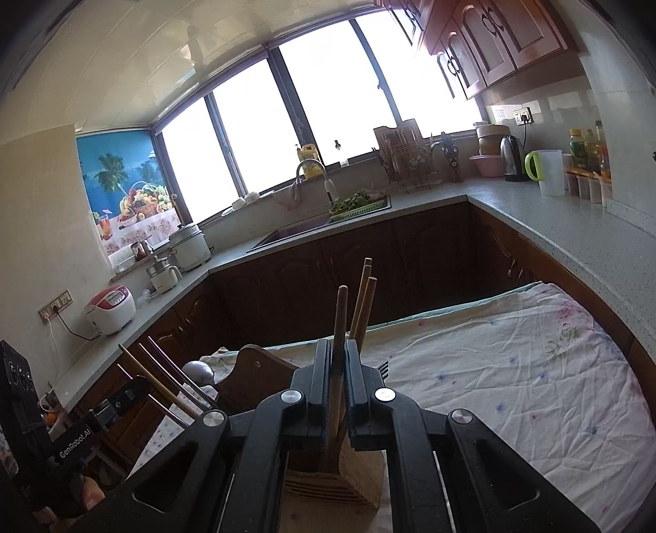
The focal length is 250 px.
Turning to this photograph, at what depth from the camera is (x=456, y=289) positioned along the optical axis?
1.141 m

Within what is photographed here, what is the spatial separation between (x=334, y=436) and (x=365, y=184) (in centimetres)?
153.8

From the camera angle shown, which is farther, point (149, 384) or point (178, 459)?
point (149, 384)

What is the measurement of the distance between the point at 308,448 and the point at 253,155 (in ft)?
6.867

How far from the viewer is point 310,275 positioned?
49.74 inches

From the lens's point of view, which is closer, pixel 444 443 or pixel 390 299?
pixel 444 443

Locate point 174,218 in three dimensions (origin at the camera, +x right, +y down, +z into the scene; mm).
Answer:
(-1458, -579, 1933)

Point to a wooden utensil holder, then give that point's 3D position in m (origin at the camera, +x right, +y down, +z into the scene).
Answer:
(340, 471), at (0.004, 0.117, 0.124)

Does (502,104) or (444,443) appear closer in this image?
(444,443)

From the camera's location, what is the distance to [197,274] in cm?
136.4

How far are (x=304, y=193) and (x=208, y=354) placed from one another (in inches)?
46.01

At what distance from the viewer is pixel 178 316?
1.103 meters

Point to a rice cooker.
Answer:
[112,308]

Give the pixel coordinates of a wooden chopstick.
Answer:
[340,311]

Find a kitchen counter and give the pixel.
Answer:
(545, 229)

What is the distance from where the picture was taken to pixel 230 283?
4.520 feet

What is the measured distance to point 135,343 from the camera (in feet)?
2.710

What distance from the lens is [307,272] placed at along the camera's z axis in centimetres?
125.7

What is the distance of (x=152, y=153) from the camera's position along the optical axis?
5.522ft

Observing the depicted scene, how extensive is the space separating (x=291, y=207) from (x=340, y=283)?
2.385ft

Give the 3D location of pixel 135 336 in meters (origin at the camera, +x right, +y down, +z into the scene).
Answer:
(-0.864, 0.239, 0.836)

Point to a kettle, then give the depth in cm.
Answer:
(512, 158), 84.3 cm
